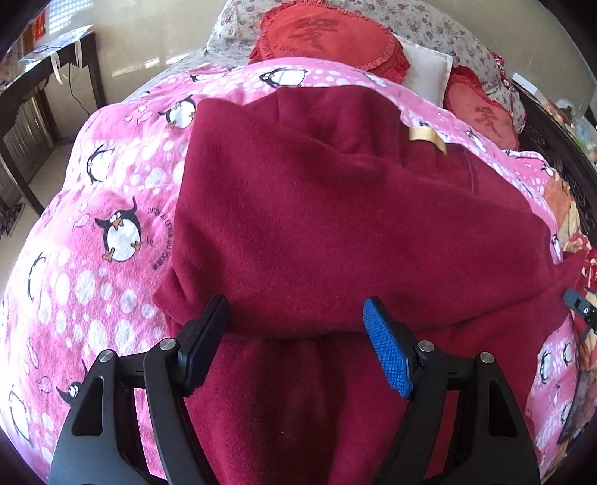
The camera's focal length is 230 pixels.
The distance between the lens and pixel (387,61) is 15.7 inches.
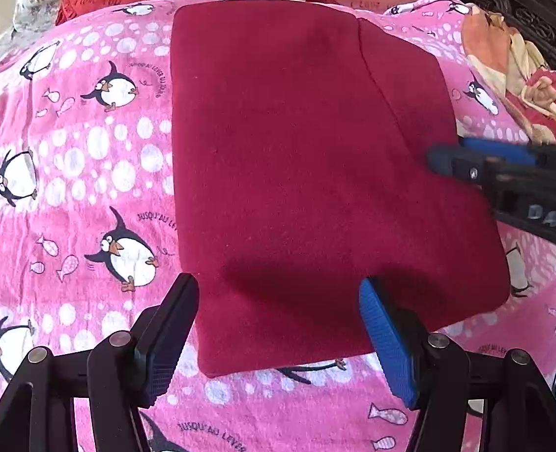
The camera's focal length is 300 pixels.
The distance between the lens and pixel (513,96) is 13.8 inches.
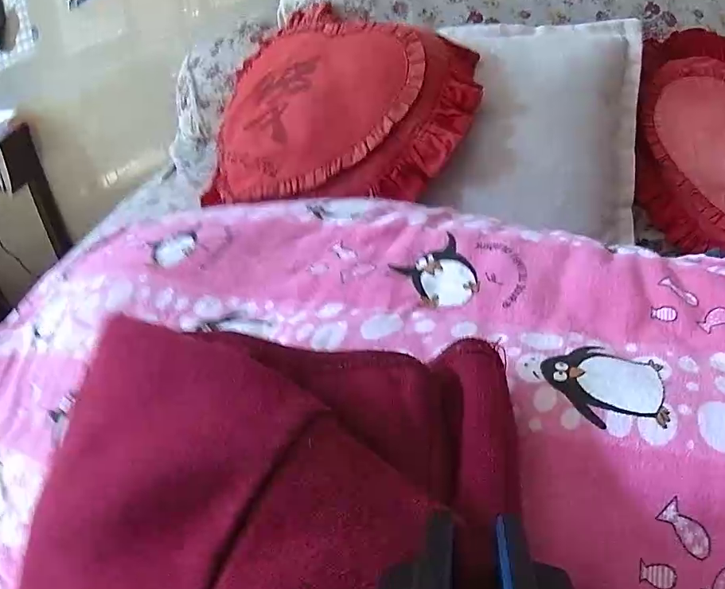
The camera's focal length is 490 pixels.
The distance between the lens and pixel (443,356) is 6.5 inches.
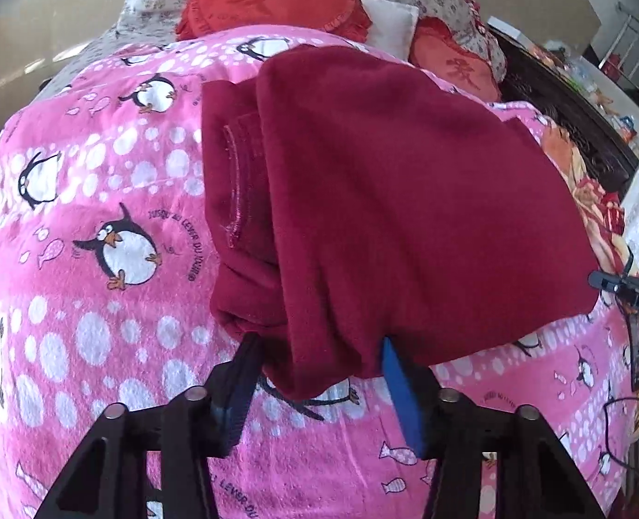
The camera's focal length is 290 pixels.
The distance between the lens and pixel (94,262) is 4.5 inches.
